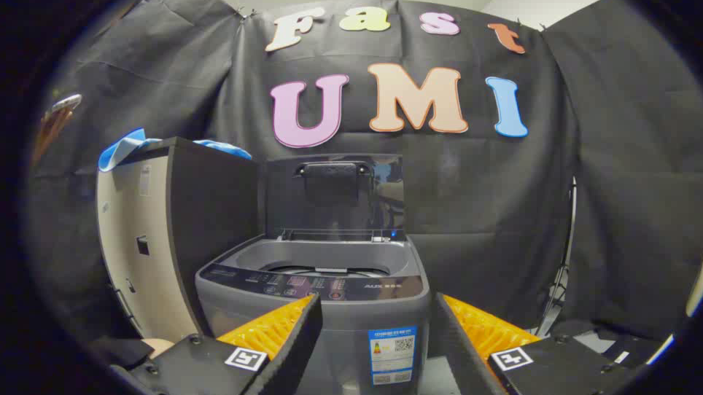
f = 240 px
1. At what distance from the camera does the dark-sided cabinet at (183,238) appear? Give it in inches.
12.4 in
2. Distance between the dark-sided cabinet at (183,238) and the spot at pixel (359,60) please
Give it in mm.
825 mm
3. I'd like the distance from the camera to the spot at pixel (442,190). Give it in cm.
72.2 cm
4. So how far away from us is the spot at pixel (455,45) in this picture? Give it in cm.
69.9 cm
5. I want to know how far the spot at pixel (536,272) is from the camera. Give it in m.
0.698 m
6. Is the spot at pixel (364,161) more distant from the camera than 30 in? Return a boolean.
False
